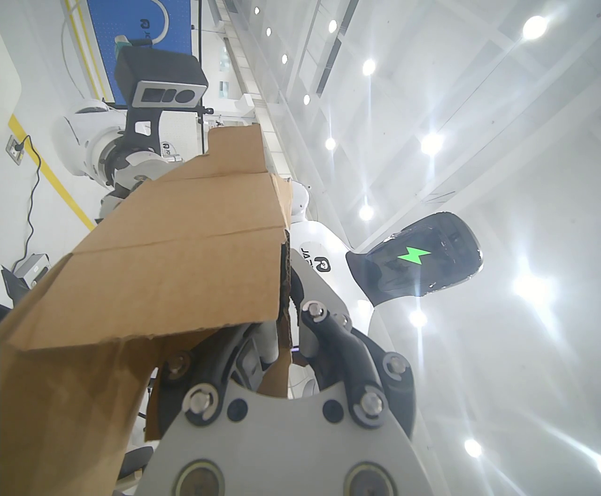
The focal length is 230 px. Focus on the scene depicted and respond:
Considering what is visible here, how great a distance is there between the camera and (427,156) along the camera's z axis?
144.78 inches

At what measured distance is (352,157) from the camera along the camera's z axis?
4762mm

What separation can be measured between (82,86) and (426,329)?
552.5 cm

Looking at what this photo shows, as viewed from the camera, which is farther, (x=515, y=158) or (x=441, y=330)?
(x=441, y=330)

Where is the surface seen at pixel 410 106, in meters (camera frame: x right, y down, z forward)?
(2.114, -2.499, 3.721)

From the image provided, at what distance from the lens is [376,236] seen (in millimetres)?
4465

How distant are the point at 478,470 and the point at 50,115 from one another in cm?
619.6

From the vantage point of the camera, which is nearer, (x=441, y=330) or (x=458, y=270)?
(x=458, y=270)

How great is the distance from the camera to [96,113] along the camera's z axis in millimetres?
258

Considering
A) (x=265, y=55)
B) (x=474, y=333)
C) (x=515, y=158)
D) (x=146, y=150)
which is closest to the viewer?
(x=146, y=150)

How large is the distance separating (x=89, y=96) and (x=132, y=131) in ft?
9.858

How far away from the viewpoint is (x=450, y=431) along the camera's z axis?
3.347 meters

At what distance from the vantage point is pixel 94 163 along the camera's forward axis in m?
0.228

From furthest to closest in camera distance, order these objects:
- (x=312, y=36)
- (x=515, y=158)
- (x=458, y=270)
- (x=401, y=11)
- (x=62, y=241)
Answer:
1. (x=312, y=36)
2. (x=401, y=11)
3. (x=515, y=158)
4. (x=62, y=241)
5. (x=458, y=270)

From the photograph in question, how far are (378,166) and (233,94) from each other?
4.477 metres

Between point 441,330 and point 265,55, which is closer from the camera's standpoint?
point 441,330

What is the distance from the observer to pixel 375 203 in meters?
4.547

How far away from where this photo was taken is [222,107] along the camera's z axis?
18.524 feet

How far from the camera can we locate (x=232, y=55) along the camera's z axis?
609.0cm

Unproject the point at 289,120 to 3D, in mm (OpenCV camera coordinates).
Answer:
(72, -3459, 5839)

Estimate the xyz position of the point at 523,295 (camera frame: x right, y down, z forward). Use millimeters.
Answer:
(2971, 543, 2620)

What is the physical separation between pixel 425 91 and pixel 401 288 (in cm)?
450.5

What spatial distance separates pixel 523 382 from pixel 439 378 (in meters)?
1.195
